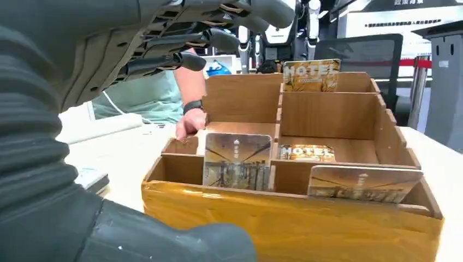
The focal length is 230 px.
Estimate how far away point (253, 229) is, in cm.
17.6
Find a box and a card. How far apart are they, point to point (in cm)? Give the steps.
Box: pixel (303, 228), depth ≈ 16.6 cm
Card: pixel (237, 154), depth ≈ 19.8 cm
Offset across the image ≈ 6.9 cm
Depth offset = 19.8 - 16.6 = 3.2 cm
Total distance = √(offset across the image² + depth offset²) = √(6.9² + 3.2²) = 7.6 cm
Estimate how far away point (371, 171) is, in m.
0.130
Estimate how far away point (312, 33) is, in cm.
186.7
